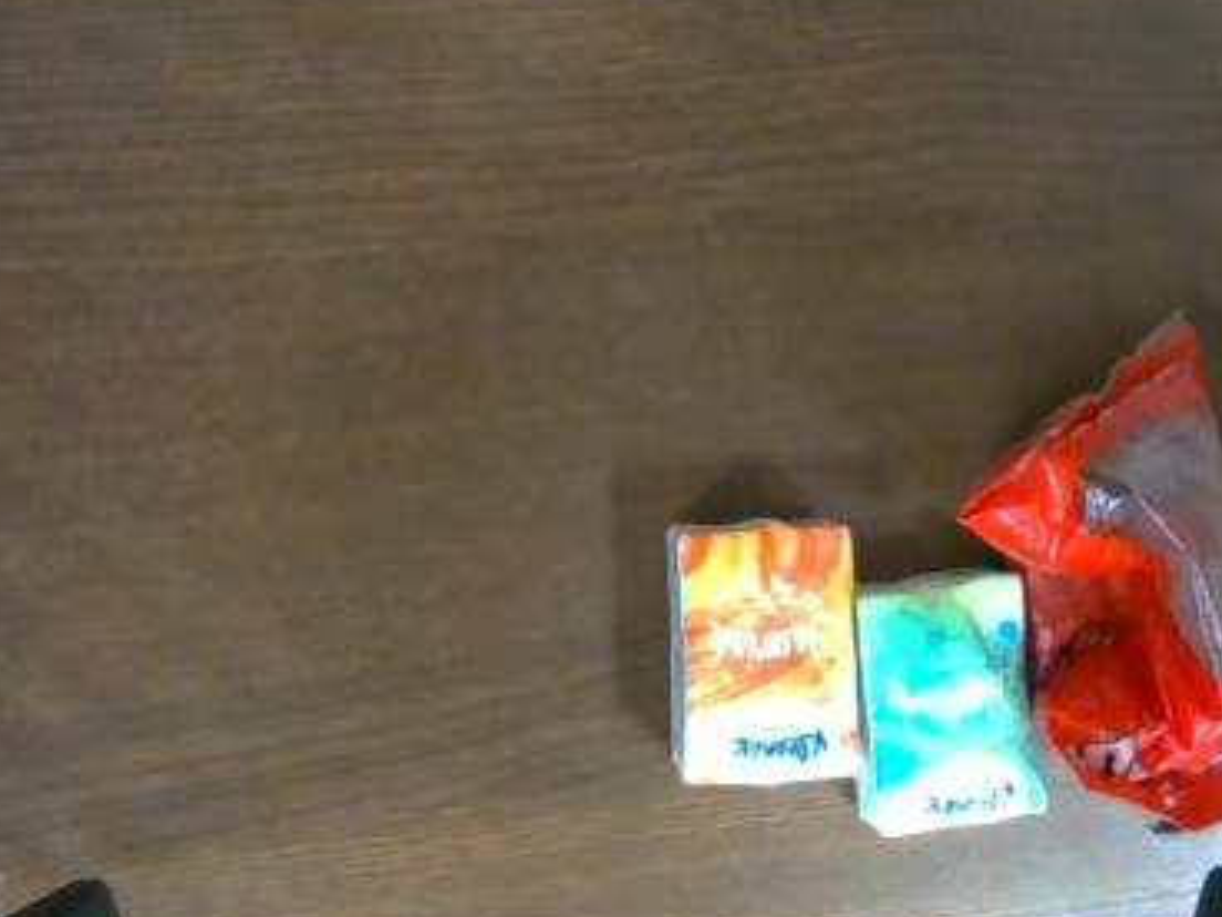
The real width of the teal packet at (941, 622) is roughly five centimetres.
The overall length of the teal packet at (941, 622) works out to seven centimetres.
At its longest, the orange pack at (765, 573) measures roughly seven centimetres.
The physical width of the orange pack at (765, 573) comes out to five centimetres.
